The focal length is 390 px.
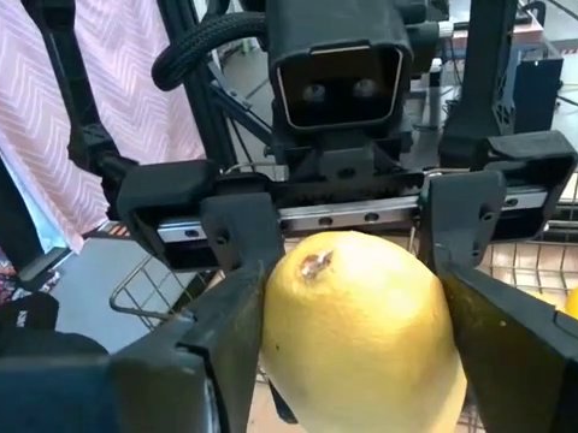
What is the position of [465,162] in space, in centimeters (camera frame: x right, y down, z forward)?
(21.0, -6.4, 45.1)

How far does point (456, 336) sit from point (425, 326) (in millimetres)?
13

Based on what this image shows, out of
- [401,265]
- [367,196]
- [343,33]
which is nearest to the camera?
[401,265]

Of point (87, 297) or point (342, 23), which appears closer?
point (342, 23)

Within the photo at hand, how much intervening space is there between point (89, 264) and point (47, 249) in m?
0.231

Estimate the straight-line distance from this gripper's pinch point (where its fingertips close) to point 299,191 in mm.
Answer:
69

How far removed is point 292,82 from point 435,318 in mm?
95

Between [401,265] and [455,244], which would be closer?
[401,265]

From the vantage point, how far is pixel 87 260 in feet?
7.276

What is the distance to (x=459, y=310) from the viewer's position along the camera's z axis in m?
0.090

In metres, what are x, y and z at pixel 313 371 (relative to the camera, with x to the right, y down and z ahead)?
(0.005, 0.034, 0.085)

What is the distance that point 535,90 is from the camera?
2175 mm

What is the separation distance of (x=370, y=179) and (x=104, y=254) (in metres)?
2.329

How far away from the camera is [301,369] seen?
87 mm

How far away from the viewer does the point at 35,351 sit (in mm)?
589

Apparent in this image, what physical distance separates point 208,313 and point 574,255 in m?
0.537

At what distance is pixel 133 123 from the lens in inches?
101.50

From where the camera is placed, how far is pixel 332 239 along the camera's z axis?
95 mm

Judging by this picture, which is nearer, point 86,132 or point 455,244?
point 455,244

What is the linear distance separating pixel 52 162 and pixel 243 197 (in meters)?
2.324

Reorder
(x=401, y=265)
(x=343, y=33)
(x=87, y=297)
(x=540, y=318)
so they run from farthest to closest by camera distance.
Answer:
(x=87, y=297)
(x=343, y=33)
(x=401, y=265)
(x=540, y=318)

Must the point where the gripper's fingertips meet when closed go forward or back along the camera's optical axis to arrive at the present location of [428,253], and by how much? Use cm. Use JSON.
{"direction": "forward", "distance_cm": 3.6}

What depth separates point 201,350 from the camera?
0.065 m

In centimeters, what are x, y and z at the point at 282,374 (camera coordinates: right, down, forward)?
(-0.1, 3.7, 9.2)

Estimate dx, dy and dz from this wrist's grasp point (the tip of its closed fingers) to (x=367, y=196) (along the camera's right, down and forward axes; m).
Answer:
(0.017, -0.027, 0.062)

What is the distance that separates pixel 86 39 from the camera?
86.76 inches

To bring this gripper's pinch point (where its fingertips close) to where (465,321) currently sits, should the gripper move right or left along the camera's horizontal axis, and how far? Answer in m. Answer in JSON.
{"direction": "right", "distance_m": 0.023}
